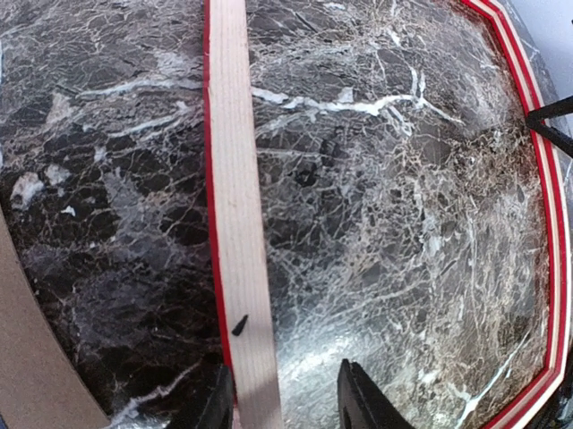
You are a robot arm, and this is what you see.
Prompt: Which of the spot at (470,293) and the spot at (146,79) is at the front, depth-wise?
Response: The spot at (146,79)

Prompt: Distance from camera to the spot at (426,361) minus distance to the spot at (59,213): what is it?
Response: 2.1 inches

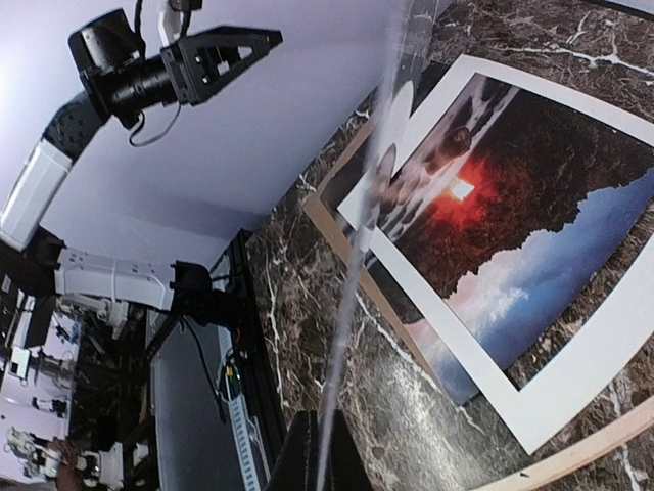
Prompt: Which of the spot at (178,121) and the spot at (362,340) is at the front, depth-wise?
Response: The spot at (362,340)

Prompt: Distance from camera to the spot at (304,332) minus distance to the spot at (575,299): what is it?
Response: 9.7 inches

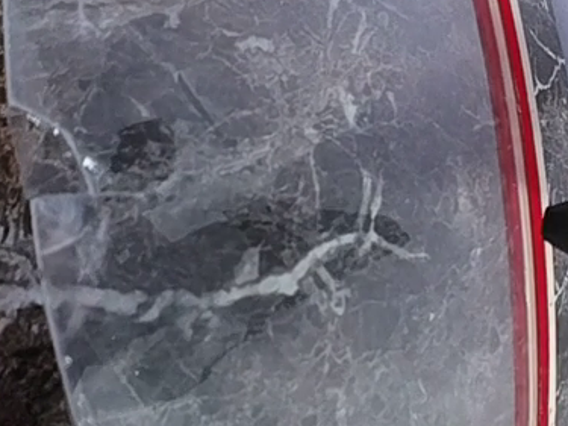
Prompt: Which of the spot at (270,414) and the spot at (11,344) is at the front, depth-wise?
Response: The spot at (11,344)

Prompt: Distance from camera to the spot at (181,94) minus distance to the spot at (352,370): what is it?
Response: -1.7 inches

